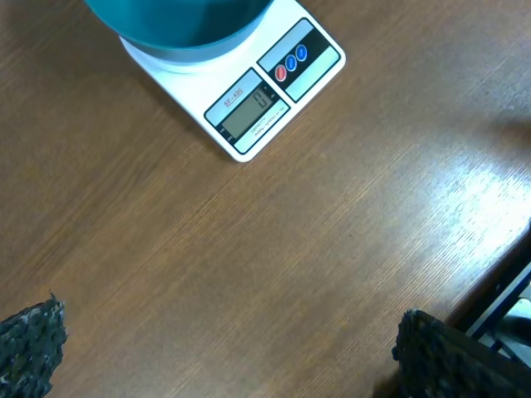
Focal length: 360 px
- fingertips—the red button @ <282, 72> distance, in cm?
- 30.3 cm
- Quick one: lateral offset from the jaws to the round blue button @ <300, 50>, in cm?
- right: 6.3 cm
- From the tips of the fingers, how far forward along the approach axis is the round blue button @ <300, 50>, in cm?
- 30.9 cm
- How distant is the scale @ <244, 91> from the gripper fingertips, in cm?
- 28.7 cm
- Looking at the wrist feed, should the fingers be moved up or down to point at the round blue button @ <300, 50>?
- up
